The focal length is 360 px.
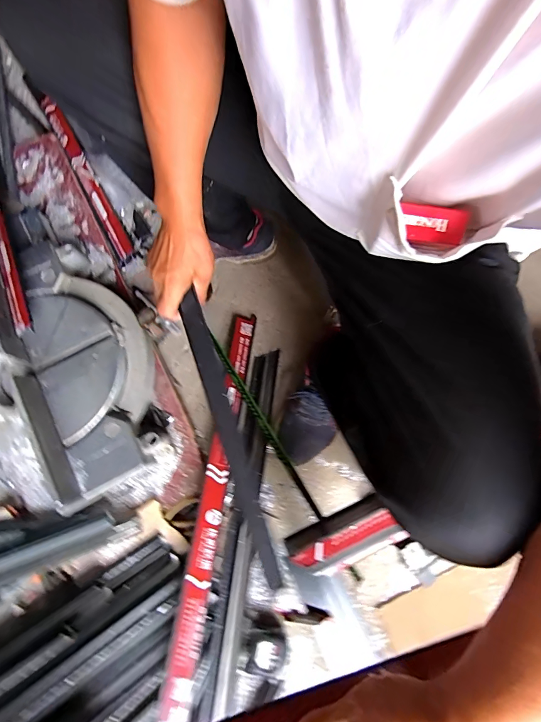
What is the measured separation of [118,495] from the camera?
657 millimetres

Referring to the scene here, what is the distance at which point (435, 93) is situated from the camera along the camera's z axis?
0.587 feet

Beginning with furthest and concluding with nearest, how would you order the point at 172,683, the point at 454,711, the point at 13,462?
the point at 13,462
the point at 172,683
the point at 454,711

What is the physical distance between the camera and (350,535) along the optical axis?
0.488m

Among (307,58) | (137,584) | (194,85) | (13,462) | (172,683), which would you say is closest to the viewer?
(307,58)

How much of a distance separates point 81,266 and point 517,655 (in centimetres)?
82.9

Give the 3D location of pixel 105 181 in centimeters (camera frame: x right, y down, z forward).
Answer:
(-33.9, -37.0, 73.3)

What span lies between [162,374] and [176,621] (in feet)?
1.340

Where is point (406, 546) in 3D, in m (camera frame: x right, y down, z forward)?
(0.217, 0.296, 0.570)

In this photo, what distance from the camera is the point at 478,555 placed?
0.256 metres

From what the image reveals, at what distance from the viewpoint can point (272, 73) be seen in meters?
0.243

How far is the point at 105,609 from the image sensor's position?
583mm

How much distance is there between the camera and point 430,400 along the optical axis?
0.915ft

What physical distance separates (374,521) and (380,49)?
497 mm

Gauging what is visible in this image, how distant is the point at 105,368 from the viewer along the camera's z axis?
62.8 cm

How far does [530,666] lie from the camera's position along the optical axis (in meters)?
0.221

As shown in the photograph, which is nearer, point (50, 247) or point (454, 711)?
point (454, 711)

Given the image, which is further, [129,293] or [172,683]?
[129,293]

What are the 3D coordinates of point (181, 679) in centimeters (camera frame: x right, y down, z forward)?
(-13.0, 46.4, 51.9)

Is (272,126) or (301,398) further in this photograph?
(301,398)

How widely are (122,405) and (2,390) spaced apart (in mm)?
203

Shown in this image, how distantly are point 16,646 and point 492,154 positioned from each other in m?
0.851

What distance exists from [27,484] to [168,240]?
541 millimetres
